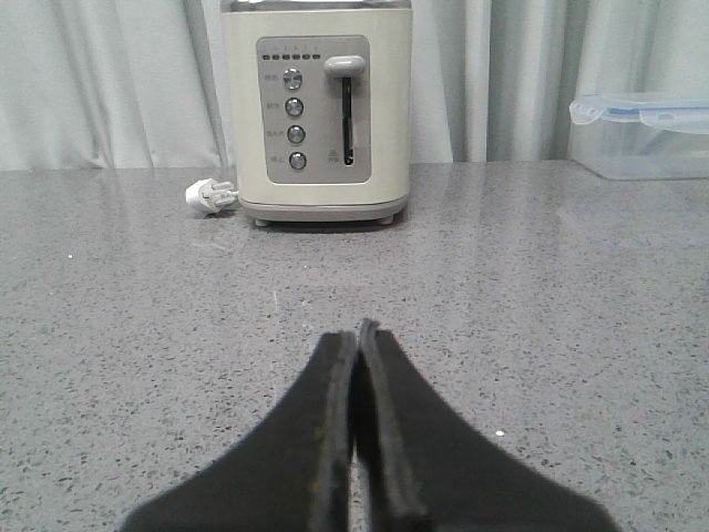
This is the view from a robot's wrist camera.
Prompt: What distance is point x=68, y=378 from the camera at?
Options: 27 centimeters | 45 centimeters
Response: 27 centimeters

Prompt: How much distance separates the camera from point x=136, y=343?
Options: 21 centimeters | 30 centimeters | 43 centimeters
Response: 30 centimeters

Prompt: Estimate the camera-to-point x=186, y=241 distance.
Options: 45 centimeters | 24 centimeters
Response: 45 centimeters

